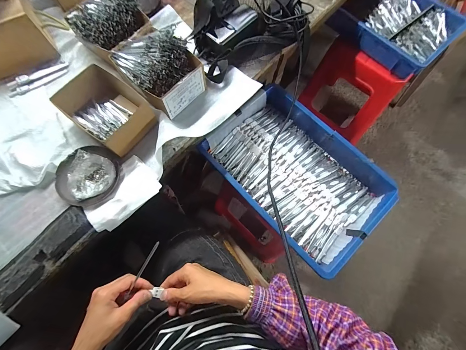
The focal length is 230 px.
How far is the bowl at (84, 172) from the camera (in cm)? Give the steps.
Opposite edges: (55, 178), (121, 178)
Actual size ≈ 12.7 cm
Apparent size = 121 - 55 = 66 px
Distance from the camera = focal length × actual size / apparent size = 230 × 12.7 / 66 = 44.3 cm
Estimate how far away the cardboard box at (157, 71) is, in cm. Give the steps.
Opposite edges: (127, 39), (178, 114)
Actual size ≈ 18.9 cm
Apparent size = √((178 - 127)² + (114 - 39)²) = 91 px
Distance from the camera = focal length × actual size / apparent size = 230 × 18.9 / 91 = 47.8 cm
